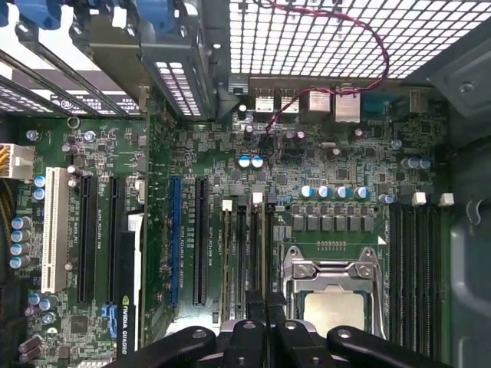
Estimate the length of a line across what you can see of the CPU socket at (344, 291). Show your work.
Physical span ~ 7.2 cm
Opposite edges: (283, 291), (382, 292)
Span in pixels = sqrt((382 - 283)**2 + (292 - 291)**2) = 99 px
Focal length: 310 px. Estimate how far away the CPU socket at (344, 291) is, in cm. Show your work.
Distance = focal length * physical span / span in pixels = 310 * 7.2 / 99 = 22.5 cm
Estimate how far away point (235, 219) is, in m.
0.220
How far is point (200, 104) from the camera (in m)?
0.188
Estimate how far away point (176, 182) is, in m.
0.216
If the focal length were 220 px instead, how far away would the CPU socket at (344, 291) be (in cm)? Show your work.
Distance = focal length * physical span / span in pixels = 220 * 7.2 / 99 = 16.0 cm
